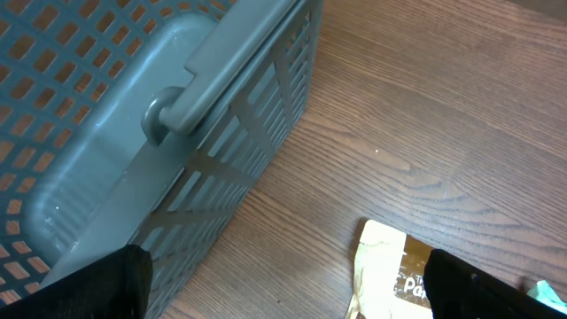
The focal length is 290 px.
Along the gripper's own up/down axis, how far is the grey basket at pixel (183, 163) from the gripper's pointing line?
[A] up: 20 mm
[B] down: 20 mm
Answer: [A]
Exercise: find the lateral displacement from the fingertips to the grey basket.
[A] right: 40 mm
[B] left: 40 mm
Answer: [B]
How far to go forward till I'm level with the grey basket?
[A] 32 mm
[B] 55 mm
[C] 19 mm
Answer: [A]
